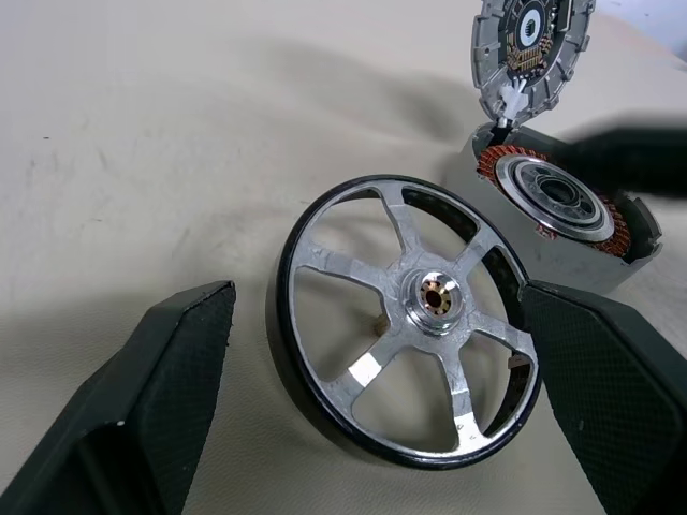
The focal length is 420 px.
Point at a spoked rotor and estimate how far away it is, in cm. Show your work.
Location: (413, 322)
Edges: (379, 177), (419, 467)
Span in pixels = sqrt((419 - 379)^2 + (467 - 177)^2) = 293 px
Real span ≈ 8.5 cm
Depth = focal length * real span / span in pixels = 420 * 8.5 / 293 = 12.2 cm
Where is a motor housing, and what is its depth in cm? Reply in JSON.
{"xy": [515, 220], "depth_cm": 16.6}
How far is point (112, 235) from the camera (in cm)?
13.1
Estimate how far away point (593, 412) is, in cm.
7.3
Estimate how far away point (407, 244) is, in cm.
12.9
